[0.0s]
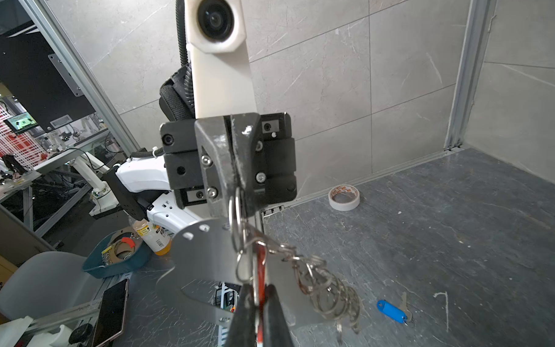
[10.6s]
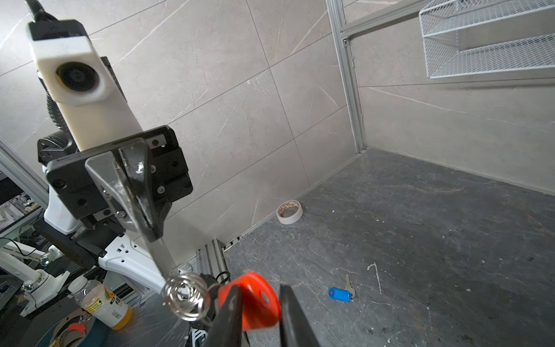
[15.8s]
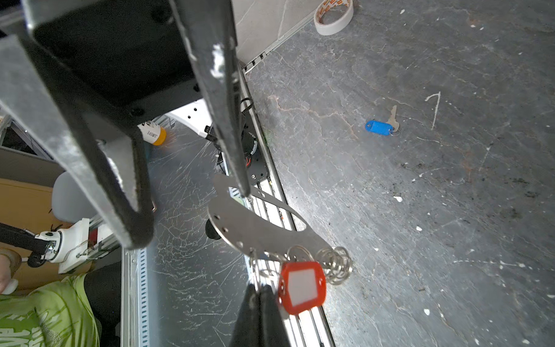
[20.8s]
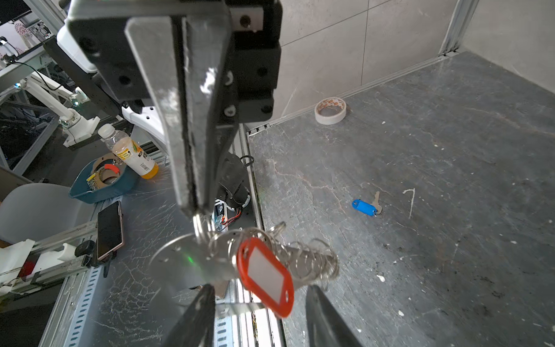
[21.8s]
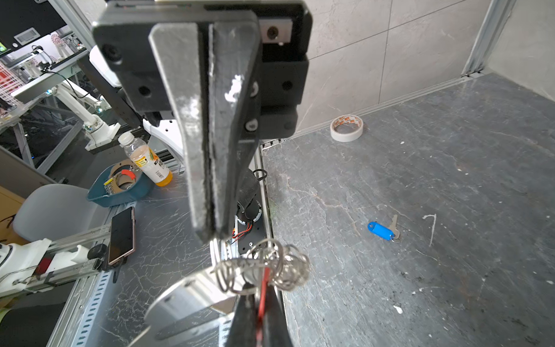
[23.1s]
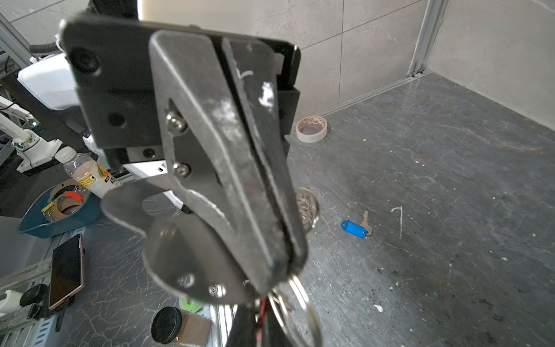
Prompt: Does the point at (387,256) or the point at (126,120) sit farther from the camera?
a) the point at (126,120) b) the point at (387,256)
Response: b)

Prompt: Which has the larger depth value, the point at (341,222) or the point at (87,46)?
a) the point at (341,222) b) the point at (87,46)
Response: a)

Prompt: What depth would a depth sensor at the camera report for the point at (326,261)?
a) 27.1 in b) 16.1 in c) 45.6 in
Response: b)

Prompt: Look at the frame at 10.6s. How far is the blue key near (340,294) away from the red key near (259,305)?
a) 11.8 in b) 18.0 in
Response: b)

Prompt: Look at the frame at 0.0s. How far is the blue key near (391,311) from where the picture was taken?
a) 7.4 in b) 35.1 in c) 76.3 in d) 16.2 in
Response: d)

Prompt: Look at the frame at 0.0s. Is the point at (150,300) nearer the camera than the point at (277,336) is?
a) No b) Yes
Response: a)

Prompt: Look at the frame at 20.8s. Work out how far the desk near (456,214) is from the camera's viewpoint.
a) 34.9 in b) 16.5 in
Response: b)

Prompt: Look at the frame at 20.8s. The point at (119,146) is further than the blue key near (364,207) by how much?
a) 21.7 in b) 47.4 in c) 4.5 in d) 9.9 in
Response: c)

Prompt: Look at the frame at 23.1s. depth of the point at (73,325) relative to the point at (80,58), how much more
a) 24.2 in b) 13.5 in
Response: b)

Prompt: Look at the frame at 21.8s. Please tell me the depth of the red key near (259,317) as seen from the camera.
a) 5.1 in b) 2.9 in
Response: b)

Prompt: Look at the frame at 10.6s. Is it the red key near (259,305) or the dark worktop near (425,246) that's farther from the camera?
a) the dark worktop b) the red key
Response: a)

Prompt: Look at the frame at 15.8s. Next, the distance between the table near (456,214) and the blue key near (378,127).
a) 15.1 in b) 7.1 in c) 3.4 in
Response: b)

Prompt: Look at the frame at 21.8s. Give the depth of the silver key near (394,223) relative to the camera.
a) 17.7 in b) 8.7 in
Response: a)

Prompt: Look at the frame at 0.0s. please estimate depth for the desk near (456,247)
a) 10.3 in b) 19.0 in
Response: b)

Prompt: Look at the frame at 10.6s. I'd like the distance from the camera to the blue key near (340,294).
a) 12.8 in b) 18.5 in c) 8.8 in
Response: b)

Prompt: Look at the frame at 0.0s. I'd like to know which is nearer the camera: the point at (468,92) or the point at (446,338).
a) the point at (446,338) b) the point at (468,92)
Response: a)

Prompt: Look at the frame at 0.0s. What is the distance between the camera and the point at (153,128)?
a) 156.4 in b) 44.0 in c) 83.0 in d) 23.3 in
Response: d)

